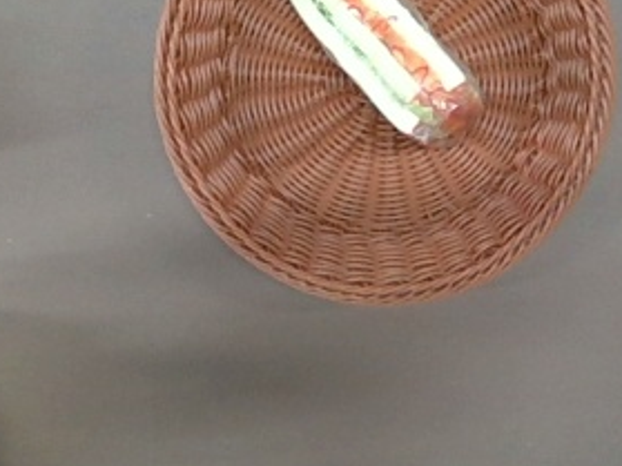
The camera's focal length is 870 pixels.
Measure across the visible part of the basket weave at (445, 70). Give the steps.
Real size: about 29.1 cm
Opposite edges: (157, 70), (614, 70)
Size in pixels = 614 - 157 = 457 px
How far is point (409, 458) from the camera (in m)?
0.68
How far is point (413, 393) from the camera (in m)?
0.67
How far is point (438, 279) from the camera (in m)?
0.59
